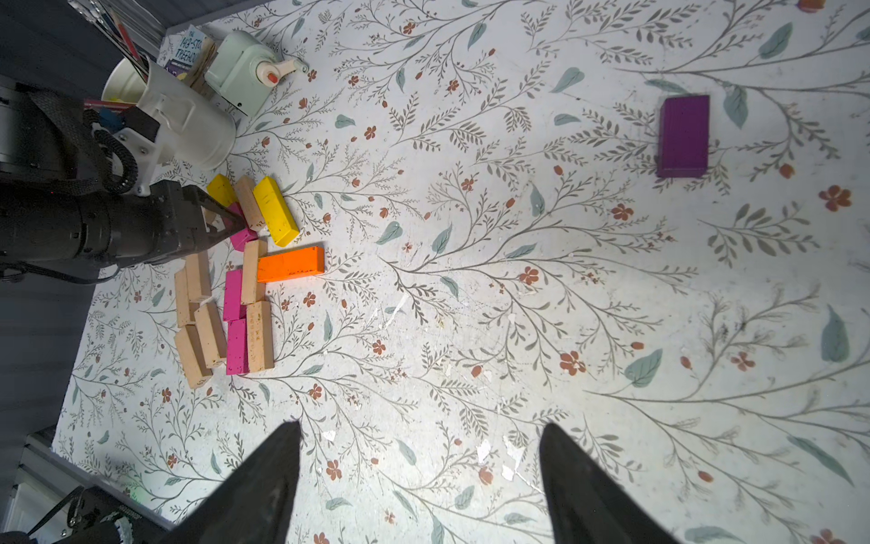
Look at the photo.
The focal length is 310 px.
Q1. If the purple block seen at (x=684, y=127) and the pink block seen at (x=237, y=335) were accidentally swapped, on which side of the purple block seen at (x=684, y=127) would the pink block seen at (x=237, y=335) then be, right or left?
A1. Right.

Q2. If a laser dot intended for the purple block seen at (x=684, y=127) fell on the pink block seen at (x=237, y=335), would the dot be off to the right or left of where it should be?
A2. Left.

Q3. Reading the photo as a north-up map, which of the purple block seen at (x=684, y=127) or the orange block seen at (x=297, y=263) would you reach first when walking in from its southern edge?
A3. The orange block.

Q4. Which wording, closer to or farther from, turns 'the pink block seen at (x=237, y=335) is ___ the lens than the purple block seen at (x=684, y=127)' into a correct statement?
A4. Farther from.

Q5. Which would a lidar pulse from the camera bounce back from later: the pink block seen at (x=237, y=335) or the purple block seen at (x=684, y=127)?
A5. The pink block.

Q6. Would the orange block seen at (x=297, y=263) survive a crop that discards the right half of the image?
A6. Yes.

